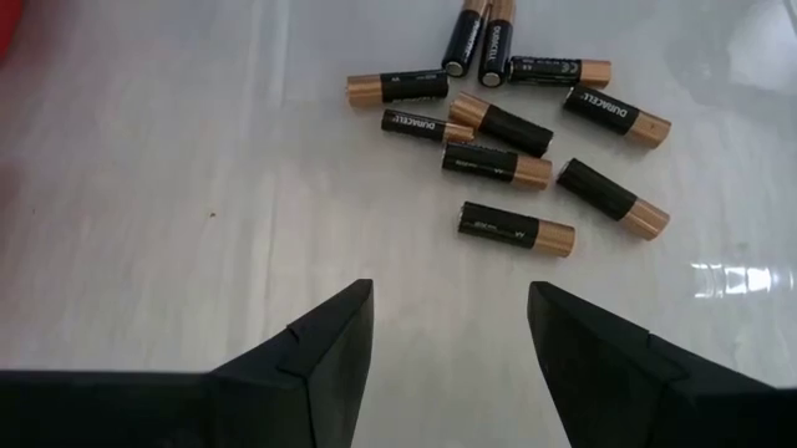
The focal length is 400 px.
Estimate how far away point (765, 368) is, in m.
0.167
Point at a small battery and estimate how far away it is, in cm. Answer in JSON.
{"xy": [638, 125], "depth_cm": 18.8}
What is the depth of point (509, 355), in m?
0.166
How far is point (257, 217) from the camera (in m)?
0.181
